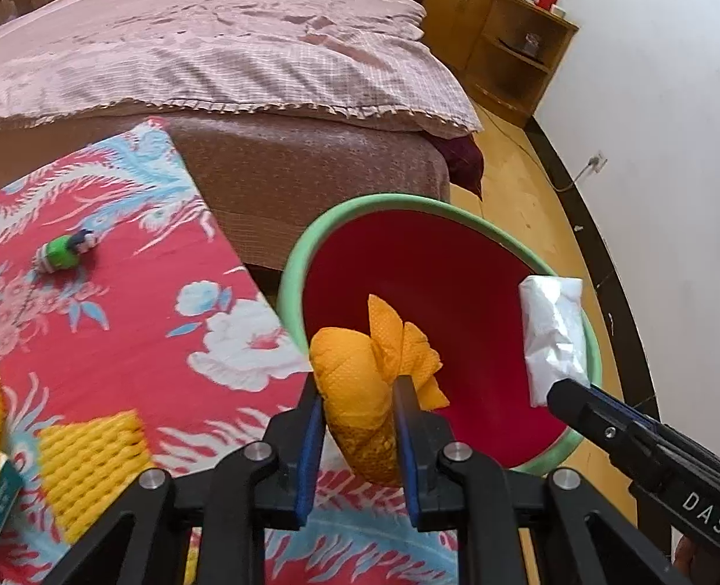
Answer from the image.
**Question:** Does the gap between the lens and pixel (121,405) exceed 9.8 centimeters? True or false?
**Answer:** True.

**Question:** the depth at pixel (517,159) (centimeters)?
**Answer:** 162.8

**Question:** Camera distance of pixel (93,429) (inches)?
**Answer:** 4.5

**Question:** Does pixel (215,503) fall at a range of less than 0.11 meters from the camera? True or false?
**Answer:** True.

